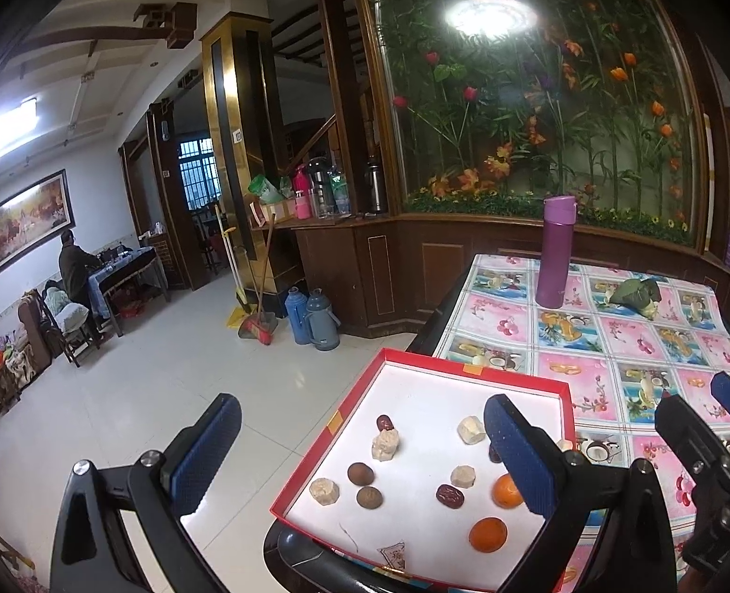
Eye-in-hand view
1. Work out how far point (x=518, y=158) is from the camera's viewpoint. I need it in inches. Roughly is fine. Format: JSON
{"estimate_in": 46}
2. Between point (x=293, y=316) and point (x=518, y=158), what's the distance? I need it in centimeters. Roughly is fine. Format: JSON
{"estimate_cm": 157}
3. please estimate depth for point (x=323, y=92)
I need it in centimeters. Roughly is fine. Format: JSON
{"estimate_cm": 408}
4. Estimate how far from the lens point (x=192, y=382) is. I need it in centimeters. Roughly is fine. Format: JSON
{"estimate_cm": 161}
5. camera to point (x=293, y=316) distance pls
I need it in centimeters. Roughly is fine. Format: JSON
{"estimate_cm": 179}
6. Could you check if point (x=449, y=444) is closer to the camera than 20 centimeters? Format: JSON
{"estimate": false}
